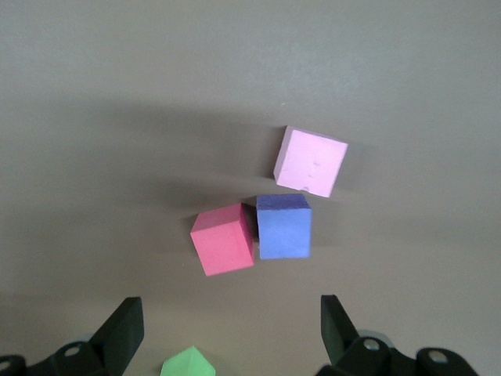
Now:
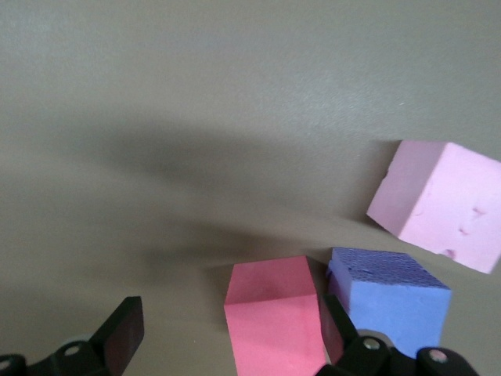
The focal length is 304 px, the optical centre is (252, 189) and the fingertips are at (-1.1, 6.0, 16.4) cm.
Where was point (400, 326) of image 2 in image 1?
[287, 232]
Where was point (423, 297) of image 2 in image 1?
[297, 214]
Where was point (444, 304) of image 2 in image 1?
[308, 216]
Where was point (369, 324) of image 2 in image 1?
[271, 233]
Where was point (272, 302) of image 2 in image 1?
[217, 227]
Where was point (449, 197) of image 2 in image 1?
[299, 158]
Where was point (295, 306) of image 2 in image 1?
[230, 228]
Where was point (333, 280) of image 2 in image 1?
[256, 214]
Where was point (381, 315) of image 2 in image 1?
[276, 227]
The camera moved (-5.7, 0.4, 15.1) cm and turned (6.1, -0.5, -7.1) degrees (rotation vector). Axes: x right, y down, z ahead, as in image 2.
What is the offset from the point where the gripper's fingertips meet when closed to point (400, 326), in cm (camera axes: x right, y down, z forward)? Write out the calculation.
Match in image 1: (287, 232)
Lens distortion: small
With the camera's turn undone = (287, 232) rotated by (-6.1, 0.5, 7.1) degrees = (283, 270)
Parallax in x = 283 - 400 = -117 px
Pixels from centre = 283 - 252 = 31 px
Depth = (focal length · move right - pixels from centre · move ahead) / parallax = (304 · (-5.7) - 31 · 15.1) / (-117) = (-1732.8 - 468.1) / (-117) = -2200.9 / (-117) = 18.8 cm
Right of the camera ≈ 9.3 cm
Down from the camera ≈ 8.6 cm
From the fingertips = (right, down, depth) - fingertips = (9.3, 8.6, 18.8) - (-1.1, 6.0, 16.4) = (10.4, 2.6, 2.4) cm
Between the fingers? no
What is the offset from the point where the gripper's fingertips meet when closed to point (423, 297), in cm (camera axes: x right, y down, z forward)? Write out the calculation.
Match in image 1: (297, 214)
Lens distortion: small
With the camera's turn undone = (297, 214) rotated by (-6.1, 0.5, 7.1) degrees = (295, 253)
Parallax in x = 295 - 423 = -128 px
Pixels from centre = 295 - 252 = 43 px
Depth = (focal length · move right - pixels from centre · move ahead) / parallax = (304 · (-5.7) - 43 · 15.1) / (-128) = (-1732.8 - 649.3) / (-128) = -2382.1 / (-128) = 18.6 cm
Right of the camera ≈ 10.6 cm
Down from the camera ≈ 6.7 cm
From the fingertips = (right, down, depth) - fingertips = (10.6, 6.7, 18.6) - (-1.1, 6.0, 16.4) = (11.7, 0.7, 2.2) cm
Between the fingers? no
